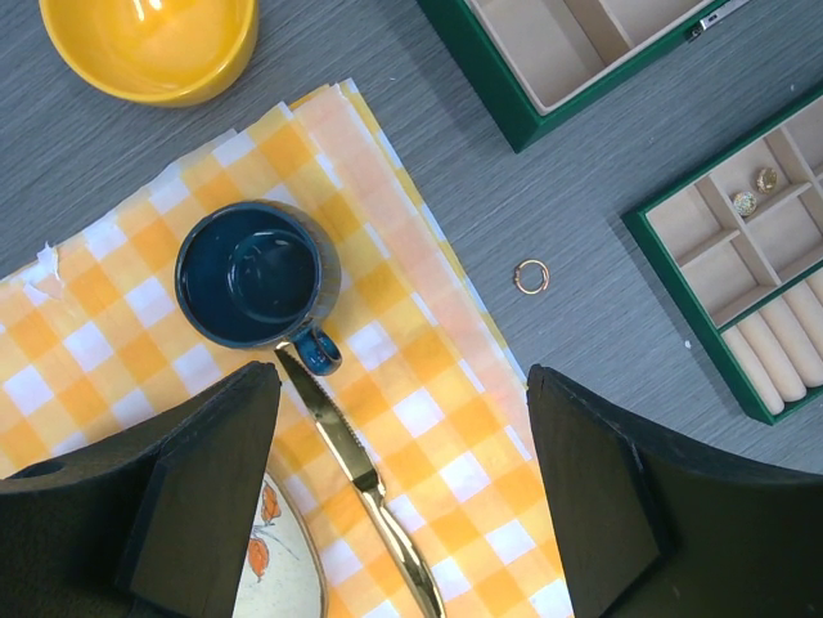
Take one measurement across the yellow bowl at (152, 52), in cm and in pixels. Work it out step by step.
Actual size ≈ 9.6 cm
Opposite edges: (59, 53), (251, 53)
Apparent size = 251 - 59 = 192 px
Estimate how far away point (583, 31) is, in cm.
30.8
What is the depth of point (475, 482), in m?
0.324
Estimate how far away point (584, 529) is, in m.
0.101
